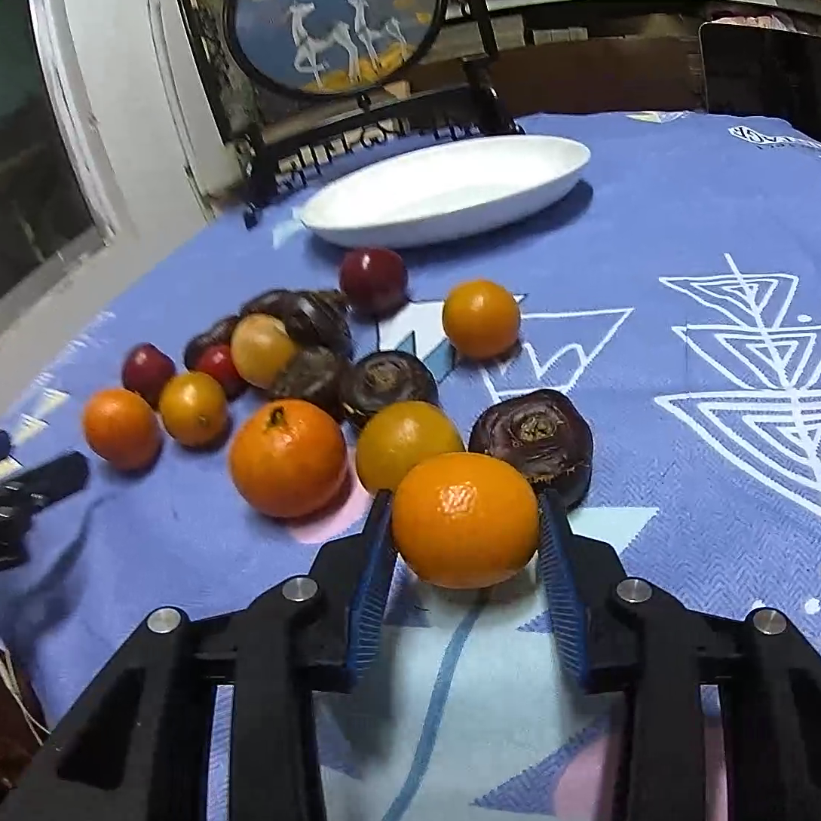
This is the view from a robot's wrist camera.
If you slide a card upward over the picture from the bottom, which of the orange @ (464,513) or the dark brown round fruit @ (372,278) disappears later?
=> The dark brown round fruit
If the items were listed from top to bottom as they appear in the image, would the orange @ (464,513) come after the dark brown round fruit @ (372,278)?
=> Yes
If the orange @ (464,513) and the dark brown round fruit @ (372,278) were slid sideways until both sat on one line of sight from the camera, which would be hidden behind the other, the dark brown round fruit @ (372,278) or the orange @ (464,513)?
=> The dark brown round fruit
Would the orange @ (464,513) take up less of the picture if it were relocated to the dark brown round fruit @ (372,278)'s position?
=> Yes
